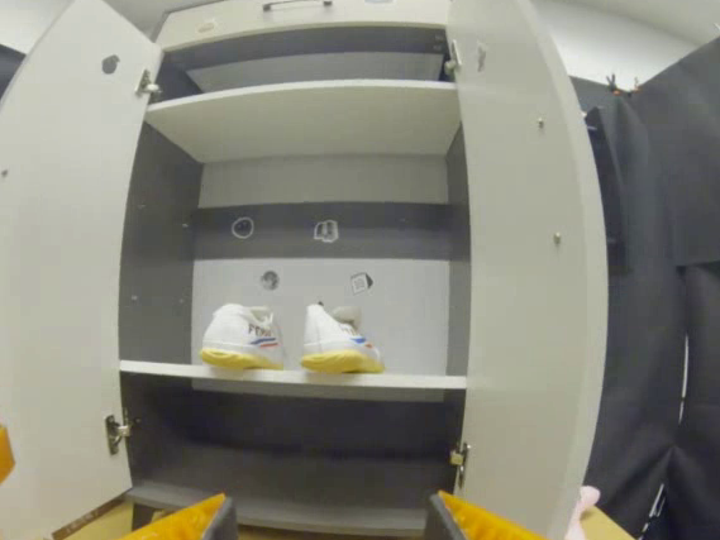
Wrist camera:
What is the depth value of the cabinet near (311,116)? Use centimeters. Approx. 64 cm.
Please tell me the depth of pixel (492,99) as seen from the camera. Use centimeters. Approx. 38 cm.
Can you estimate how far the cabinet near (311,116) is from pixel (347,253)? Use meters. Approx. 0.30 m.
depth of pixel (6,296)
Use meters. Approx. 0.29 m.
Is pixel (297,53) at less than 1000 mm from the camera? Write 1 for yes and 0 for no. 1
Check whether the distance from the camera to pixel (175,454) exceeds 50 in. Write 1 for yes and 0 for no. 0
